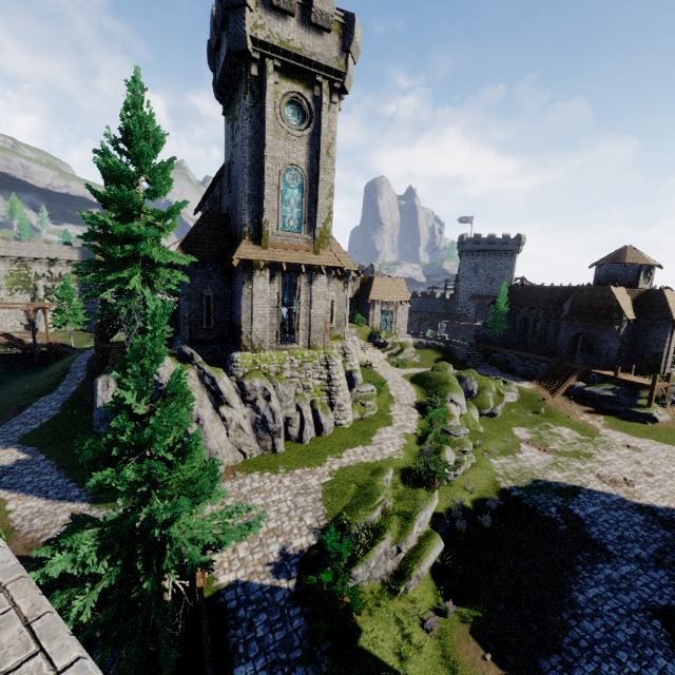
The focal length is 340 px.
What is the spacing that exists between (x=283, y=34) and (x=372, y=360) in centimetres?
2876

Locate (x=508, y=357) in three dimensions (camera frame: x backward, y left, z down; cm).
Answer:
(-4300, -2184, 249)

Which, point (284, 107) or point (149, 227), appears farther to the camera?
point (284, 107)

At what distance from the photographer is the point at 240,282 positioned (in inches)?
794

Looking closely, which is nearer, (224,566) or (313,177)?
(224,566)

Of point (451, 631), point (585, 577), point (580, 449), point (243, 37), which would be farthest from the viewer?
point (580, 449)

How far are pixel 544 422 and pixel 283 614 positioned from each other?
2916cm

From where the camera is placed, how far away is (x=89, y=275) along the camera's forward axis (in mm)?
14969

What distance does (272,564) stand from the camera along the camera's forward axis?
500 inches

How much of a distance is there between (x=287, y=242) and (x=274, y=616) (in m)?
18.0

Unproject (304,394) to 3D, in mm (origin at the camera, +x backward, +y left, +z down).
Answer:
(-22094, 2175, 3763)

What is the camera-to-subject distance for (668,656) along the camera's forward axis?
11734mm

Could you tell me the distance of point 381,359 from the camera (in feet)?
130

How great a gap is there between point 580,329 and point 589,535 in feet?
95.3

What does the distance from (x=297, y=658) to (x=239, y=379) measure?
41.7ft

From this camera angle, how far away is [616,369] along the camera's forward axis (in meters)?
34.1

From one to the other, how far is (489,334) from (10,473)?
52.1 m

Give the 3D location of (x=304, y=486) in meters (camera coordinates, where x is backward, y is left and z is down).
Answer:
(-16.48, 1.62, 7.29)

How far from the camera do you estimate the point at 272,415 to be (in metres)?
19.0

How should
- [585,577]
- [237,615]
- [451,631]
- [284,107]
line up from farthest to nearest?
[284,107] → [585,577] → [451,631] → [237,615]

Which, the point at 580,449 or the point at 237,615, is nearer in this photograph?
the point at 237,615

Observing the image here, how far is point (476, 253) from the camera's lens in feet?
217

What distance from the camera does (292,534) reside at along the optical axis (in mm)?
13812
